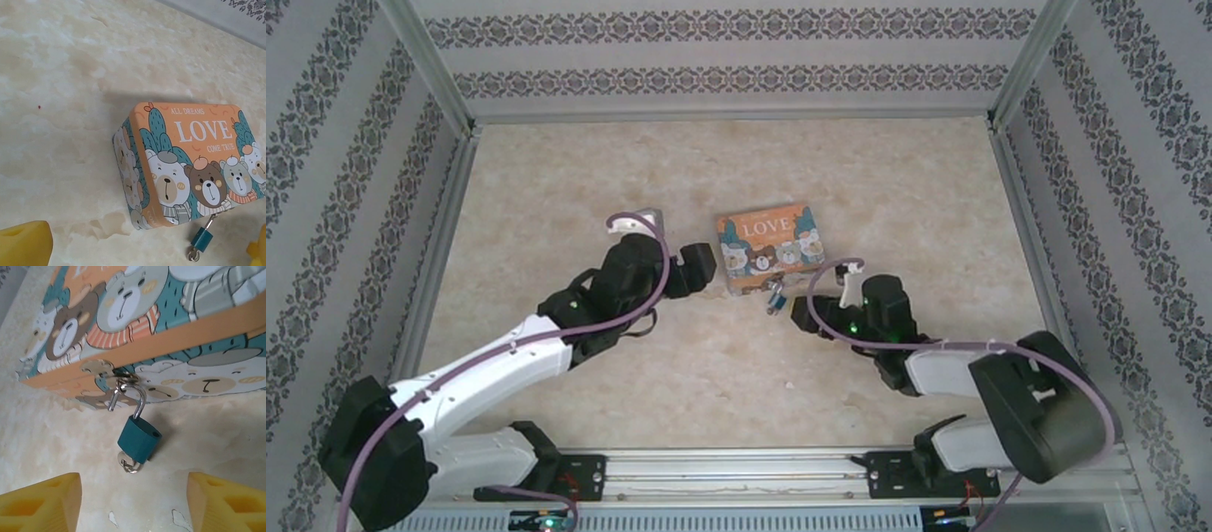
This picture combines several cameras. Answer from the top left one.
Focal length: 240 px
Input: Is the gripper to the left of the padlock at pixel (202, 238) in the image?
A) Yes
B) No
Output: A) Yes
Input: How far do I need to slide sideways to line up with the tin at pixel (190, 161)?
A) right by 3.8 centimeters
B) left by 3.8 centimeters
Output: A) right by 3.8 centimeters
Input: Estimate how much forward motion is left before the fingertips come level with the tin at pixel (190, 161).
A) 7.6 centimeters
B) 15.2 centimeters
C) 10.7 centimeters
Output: B) 15.2 centimeters
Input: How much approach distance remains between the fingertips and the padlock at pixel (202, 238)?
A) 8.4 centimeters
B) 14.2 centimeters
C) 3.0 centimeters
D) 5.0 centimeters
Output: B) 14.2 centimeters
